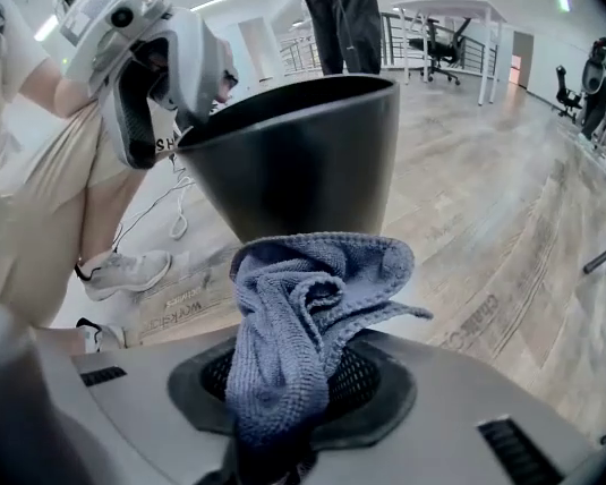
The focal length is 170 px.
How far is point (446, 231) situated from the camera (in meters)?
0.289

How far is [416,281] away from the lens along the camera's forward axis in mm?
255

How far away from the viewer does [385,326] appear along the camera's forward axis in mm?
231

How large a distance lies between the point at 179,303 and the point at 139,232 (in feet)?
1.649

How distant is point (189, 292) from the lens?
332 mm

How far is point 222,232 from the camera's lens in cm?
42.0

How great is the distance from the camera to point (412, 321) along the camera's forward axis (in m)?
0.224

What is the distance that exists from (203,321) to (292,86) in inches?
17.01

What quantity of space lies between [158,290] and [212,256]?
18.6 centimetres

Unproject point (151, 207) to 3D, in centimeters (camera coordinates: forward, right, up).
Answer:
(64.7, -73.2, 16.3)

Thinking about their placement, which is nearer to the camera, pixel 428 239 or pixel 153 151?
pixel 153 151

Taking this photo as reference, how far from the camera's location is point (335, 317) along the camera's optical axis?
0.075 meters

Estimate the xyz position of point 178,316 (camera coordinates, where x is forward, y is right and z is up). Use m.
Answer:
(0.302, -0.266, -0.163)

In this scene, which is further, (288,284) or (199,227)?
(199,227)

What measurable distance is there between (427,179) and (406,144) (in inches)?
8.08

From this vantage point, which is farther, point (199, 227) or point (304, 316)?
point (199, 227)

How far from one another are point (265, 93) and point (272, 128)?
0.200 m

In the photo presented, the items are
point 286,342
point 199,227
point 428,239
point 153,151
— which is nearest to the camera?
point 286,342

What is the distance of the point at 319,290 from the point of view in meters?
0.086

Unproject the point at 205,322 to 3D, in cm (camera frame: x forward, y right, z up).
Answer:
(28.6, -18.6, -15.6)

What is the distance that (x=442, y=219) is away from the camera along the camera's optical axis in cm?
30.6

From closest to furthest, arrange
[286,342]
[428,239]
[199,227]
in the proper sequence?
[286,342] < [428,239] < [199,227]

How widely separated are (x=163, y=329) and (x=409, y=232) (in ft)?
1.822
